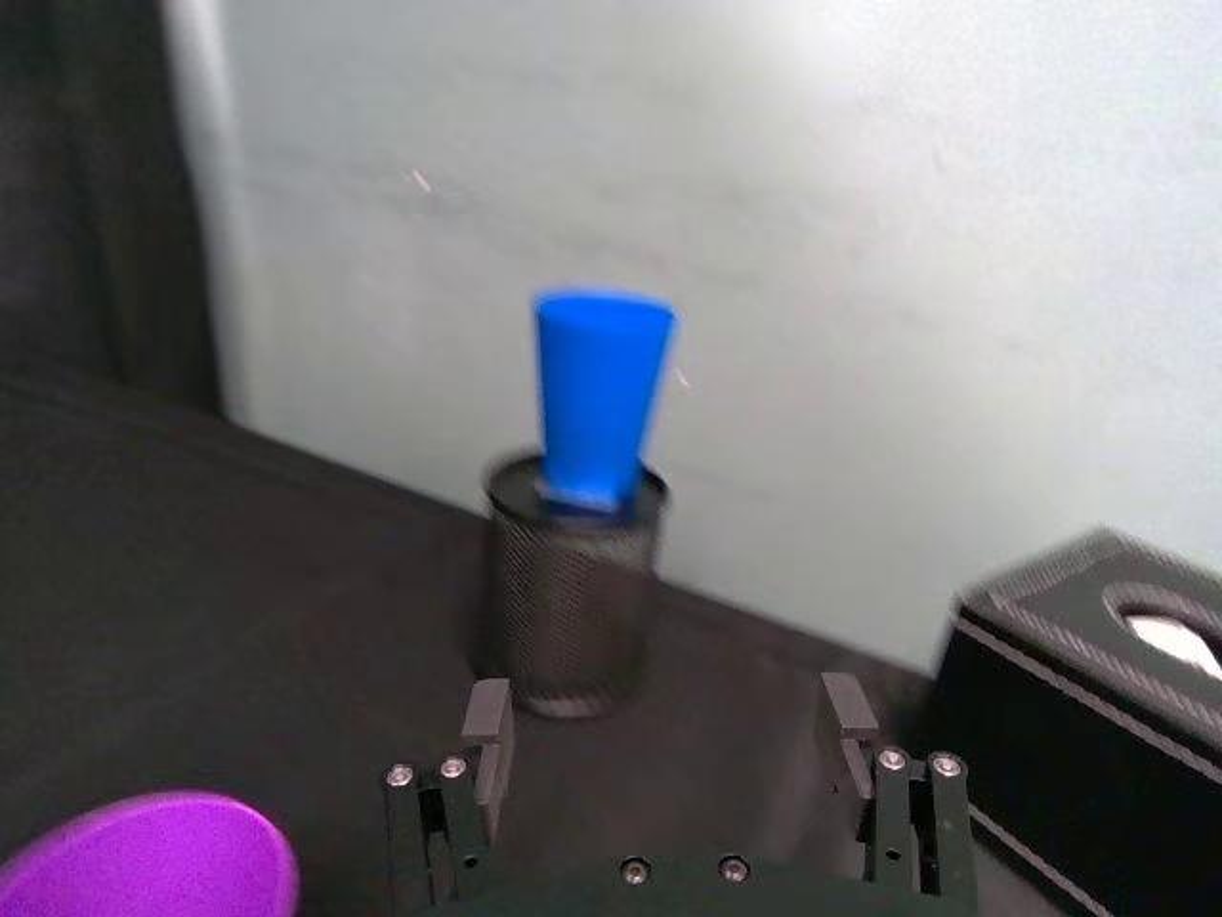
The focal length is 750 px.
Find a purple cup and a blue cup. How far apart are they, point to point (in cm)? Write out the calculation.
Purple cup: at (167, 854), depth ≈ 20.3 cm
Blue cup: at (604, 339), depth ≈ 29.9 cm
Gap in the image plane ≈ 19.6 cm
Depth gap = 29.9 - 20.3 = 9.6 cm
Total distance = √(gap in the image plane² + depth gap²) = √(19.6² + 9.6²) = 21.8 cm
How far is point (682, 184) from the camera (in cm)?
64.5
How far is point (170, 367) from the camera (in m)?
0.90
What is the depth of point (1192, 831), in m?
0.24
